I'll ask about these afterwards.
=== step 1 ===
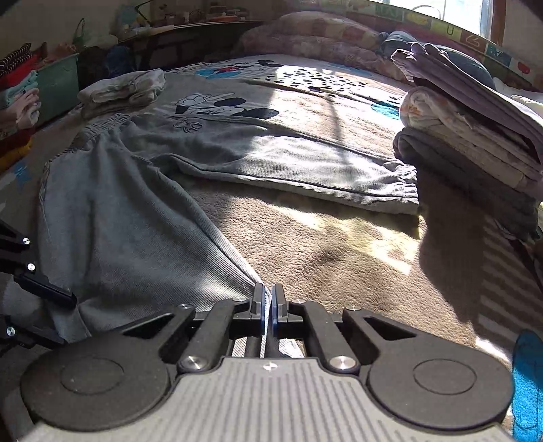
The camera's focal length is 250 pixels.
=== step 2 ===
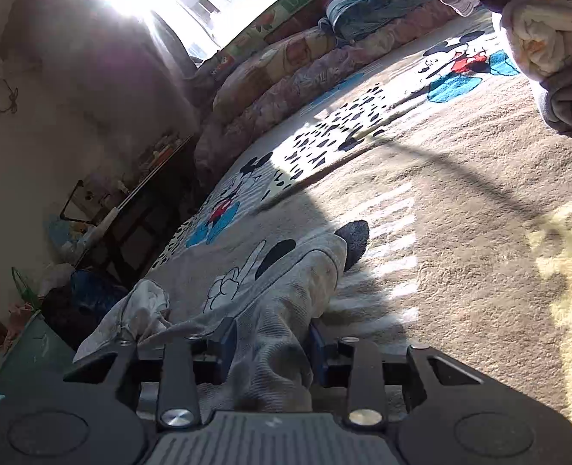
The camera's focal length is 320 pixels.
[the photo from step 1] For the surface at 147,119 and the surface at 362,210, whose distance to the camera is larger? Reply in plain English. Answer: My answer is the surface at 147,119.
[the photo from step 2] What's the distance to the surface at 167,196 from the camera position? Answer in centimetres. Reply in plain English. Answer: I'd say 204.2 cm.
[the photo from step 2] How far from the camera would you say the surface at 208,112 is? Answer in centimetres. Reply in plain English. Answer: It's roughly 166.2 cm from the lens.
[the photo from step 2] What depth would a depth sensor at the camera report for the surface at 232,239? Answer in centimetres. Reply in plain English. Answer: Estimated at 52.5 cm.
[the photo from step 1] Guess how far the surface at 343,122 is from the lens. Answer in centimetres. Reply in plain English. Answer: Its depth is about 37.5 cm.
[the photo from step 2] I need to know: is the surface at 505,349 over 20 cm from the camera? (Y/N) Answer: N
